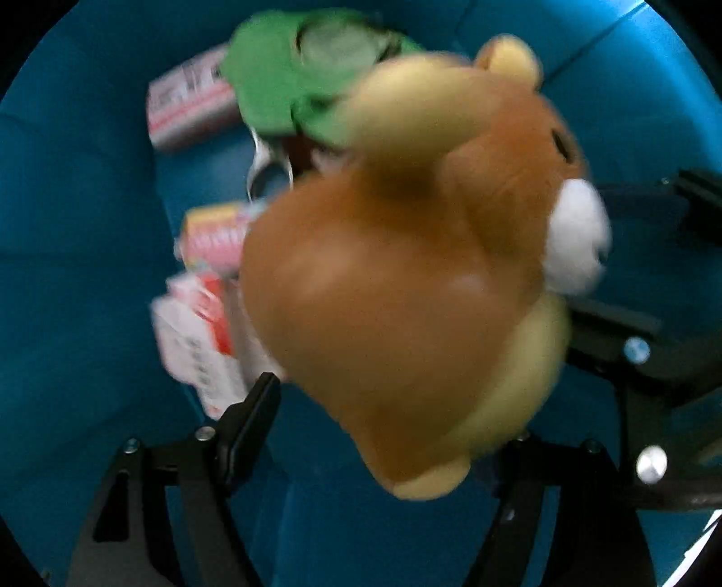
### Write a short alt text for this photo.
A brown and yellow plush toy is close to the camera among black gripper fingers, with small boxes and a green item on a blue surface behind it.

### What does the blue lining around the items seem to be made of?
Fabric or thin flexible sheeting

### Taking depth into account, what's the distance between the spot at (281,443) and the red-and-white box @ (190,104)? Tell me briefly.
~38.5cm

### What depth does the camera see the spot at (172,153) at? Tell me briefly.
Approximately 21.5cm.

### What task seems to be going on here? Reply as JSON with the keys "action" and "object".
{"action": "picking up or placing", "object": "stuffed animal"}

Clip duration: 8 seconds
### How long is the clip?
The clip is 8 seconds long.

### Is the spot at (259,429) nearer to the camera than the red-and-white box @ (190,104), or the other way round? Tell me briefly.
Looks like the spot at (259,429).

